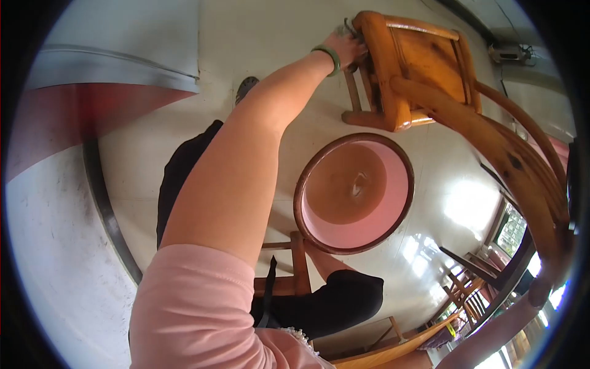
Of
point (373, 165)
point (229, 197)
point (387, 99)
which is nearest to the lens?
point (229, 197)

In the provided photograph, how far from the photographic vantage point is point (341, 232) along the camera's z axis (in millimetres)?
622

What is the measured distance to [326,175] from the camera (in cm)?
66.2

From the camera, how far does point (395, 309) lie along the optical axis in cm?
113.7

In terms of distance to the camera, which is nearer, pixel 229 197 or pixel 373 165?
pixel 229 197

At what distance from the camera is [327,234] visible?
613 millimetres

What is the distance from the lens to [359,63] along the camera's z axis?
1.168 ft

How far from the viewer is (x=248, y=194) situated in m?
0.137

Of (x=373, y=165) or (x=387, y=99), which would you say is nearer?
(x=387, y=99)

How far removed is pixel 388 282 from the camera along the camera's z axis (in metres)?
0.998

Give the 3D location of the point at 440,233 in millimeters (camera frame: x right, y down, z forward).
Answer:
(868, 287, 841)

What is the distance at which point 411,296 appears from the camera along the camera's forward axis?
1170 millimetres

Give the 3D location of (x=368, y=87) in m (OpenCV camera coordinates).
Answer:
(0.173, -0.226, 0.374)

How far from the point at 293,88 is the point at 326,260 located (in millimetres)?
564

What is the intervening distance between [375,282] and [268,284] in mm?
300

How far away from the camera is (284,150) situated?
2.094ft

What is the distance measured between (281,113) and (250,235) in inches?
5.55

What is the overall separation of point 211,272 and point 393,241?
3.160ft

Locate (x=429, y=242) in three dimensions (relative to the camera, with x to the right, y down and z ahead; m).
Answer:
(1.745, 0.740, 1.886)

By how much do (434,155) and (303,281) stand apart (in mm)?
777

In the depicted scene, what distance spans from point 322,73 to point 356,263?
0.872 meters

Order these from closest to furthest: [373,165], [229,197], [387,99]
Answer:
[229,197] < [387,99] < [373,165]
